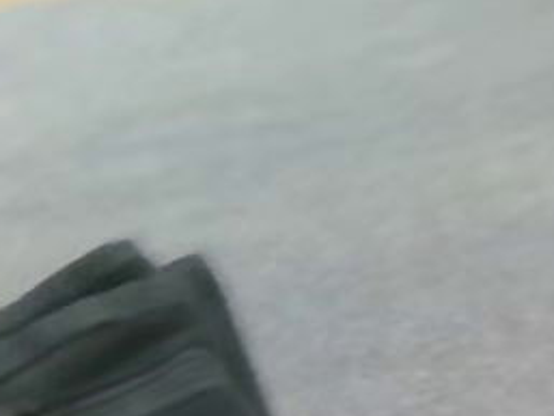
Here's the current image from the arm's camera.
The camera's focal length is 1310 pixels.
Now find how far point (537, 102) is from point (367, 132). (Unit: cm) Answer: 9.2 cm
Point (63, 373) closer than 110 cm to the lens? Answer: Yes
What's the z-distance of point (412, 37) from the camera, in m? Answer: 0.750 m
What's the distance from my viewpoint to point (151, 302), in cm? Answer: 56.2 cm
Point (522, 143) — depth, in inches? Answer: 26.1 in
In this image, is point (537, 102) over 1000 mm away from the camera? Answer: No
